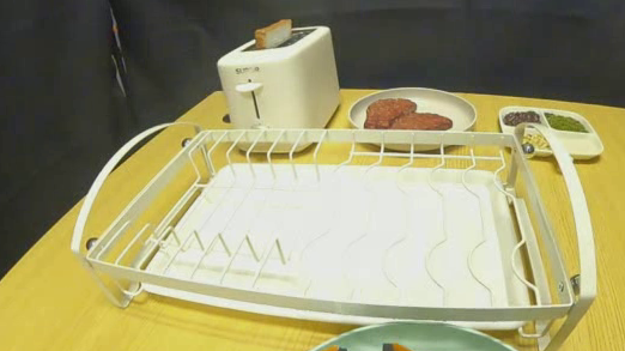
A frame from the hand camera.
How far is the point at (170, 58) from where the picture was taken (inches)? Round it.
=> 39 in
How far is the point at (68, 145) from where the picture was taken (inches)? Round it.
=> 35 in
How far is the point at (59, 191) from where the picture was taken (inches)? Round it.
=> 35 in
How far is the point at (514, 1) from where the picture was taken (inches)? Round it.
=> 27 in
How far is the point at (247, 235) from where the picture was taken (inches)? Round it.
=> 16 in
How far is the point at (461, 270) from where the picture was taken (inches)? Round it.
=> 13 in
